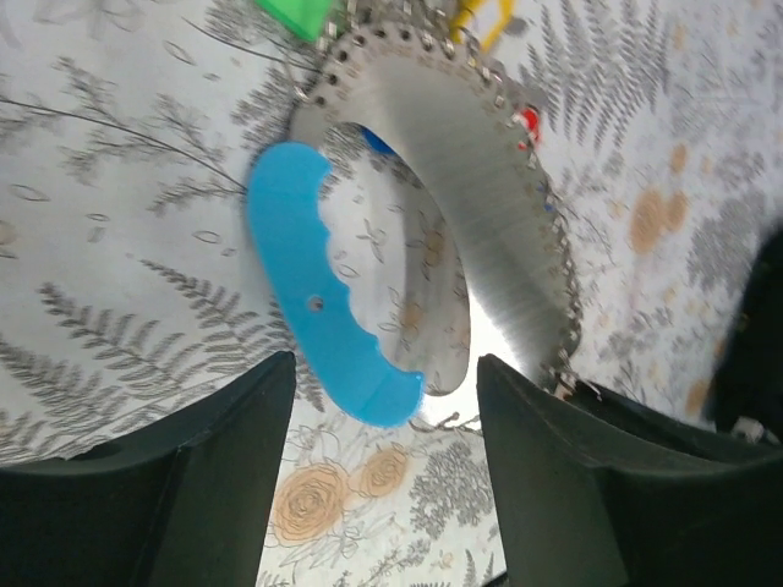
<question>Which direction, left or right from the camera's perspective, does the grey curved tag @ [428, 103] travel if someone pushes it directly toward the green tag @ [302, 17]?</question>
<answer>left</answer>
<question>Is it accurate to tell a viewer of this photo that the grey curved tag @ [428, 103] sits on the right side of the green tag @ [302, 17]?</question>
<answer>yes</answer>
